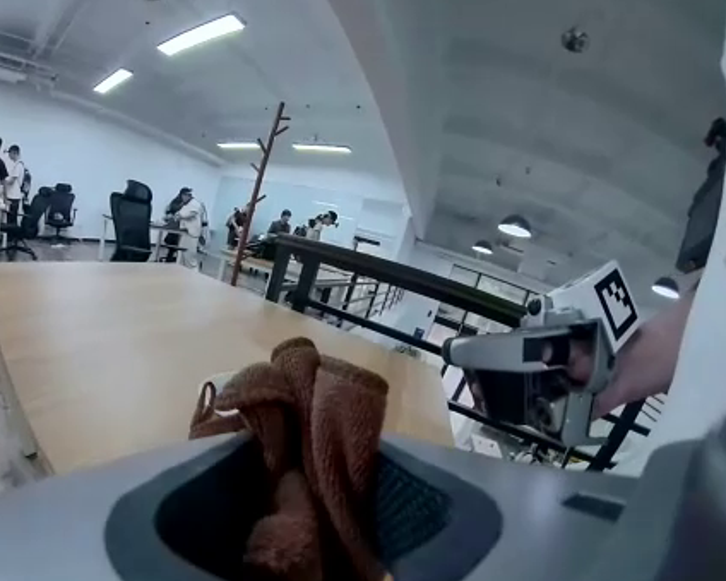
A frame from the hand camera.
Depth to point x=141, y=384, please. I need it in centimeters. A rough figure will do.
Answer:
About 25 cm.
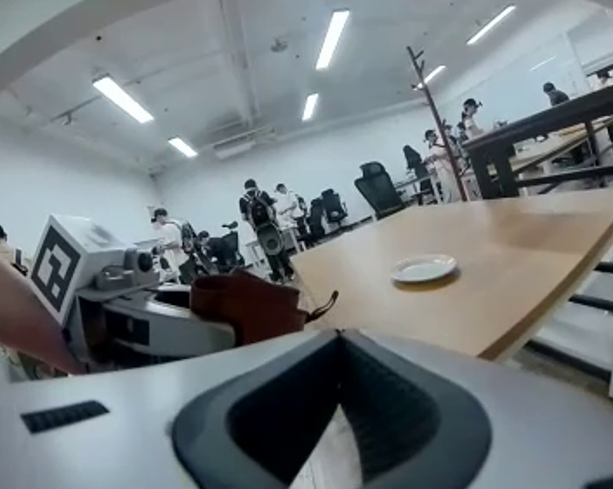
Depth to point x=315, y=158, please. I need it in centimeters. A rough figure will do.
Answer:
About 566 cm.
